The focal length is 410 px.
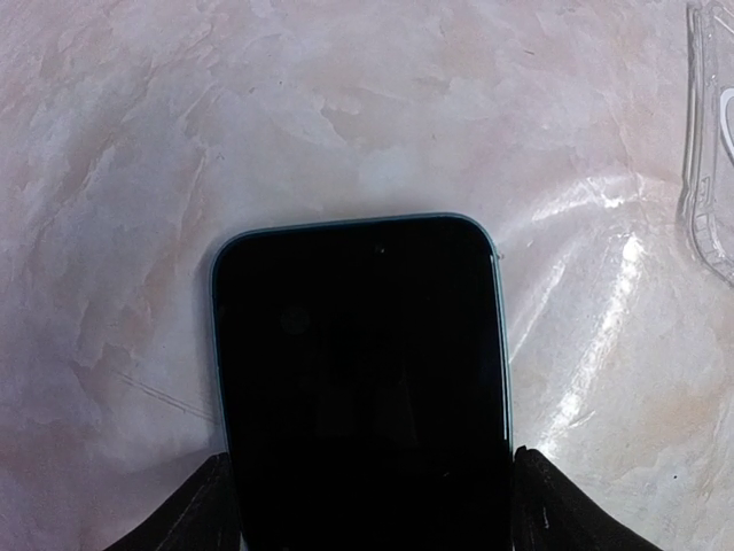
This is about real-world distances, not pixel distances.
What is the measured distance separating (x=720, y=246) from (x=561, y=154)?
0.075 meters

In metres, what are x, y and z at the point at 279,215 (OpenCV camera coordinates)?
(-0.024, -0.017, 0.108)

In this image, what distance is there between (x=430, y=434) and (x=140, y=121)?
0.129 m

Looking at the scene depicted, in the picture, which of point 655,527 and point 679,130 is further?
point 679,130

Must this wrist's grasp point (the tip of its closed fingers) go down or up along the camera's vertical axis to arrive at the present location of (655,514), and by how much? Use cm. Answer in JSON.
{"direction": "down", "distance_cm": 3.1}

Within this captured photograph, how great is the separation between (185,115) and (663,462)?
0.630ft

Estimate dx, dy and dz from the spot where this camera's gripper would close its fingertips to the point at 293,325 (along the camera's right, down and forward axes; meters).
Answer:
(-0.020, -0.038, 0.006)

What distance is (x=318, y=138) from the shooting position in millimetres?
111

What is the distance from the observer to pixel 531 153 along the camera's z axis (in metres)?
0.112

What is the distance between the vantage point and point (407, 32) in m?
0.117

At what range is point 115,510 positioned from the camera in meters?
0.094

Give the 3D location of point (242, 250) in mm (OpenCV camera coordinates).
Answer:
(-33, -7, 103)

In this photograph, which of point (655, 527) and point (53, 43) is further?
point (53, 43)

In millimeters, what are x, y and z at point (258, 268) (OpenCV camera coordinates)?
(-28, -2, 102)

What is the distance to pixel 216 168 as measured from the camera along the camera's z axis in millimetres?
110

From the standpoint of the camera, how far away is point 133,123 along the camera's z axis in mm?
112

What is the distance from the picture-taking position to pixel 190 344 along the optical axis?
103 millimetres

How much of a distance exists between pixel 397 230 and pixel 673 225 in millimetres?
97

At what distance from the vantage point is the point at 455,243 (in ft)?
0.339

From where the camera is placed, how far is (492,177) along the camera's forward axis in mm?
110

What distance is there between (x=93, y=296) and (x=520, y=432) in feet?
0.428

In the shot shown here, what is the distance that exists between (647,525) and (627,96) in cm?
15.1

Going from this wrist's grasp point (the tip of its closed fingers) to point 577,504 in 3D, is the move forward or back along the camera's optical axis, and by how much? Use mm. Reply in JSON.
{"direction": "back", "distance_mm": 31}

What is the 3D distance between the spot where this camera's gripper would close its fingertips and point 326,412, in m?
0.021
